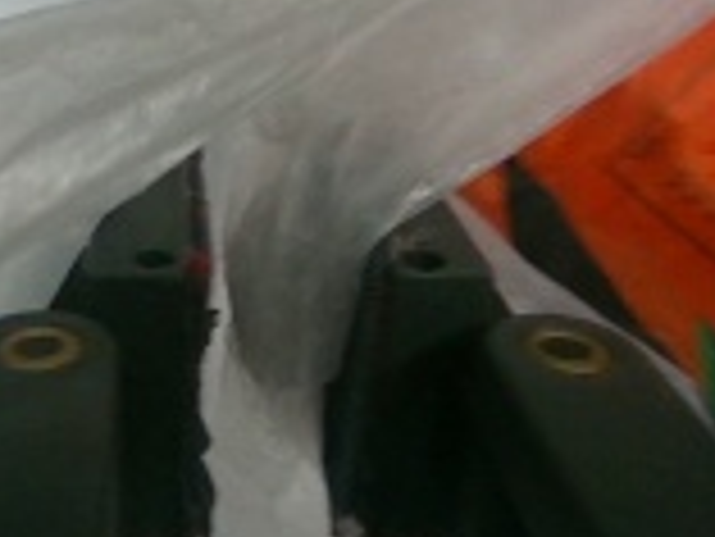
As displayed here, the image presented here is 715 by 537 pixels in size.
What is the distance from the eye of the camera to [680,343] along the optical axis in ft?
0.468

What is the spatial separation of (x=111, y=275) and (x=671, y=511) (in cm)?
4.3

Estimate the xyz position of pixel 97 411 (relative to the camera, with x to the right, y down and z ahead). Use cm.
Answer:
(-1.7, 0.9, 6.4)

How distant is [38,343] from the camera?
0.072 meters

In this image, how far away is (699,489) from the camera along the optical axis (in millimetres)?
63

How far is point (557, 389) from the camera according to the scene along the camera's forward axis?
2.86 inches

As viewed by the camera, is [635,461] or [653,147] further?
[653,147]

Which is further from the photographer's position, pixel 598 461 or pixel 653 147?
pixel 653 147

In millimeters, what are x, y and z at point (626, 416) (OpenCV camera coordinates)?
(17, 9, 70)

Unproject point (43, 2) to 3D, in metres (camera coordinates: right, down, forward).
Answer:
(-0.063, -0.053, 0.188)

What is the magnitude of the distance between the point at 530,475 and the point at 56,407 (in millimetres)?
31

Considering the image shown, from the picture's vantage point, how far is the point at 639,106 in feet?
0.453

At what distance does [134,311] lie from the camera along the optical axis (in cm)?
7.9

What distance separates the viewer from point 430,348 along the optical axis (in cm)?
8.3

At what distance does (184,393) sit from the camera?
0.266ft

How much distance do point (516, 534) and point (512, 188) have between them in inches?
2.98

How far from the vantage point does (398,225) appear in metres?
0.093

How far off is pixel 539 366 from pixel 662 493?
0.56 inches

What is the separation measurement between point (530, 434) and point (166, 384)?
29 millimetres

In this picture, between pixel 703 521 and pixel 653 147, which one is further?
pixel 653 147

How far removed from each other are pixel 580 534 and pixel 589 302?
0.088 m
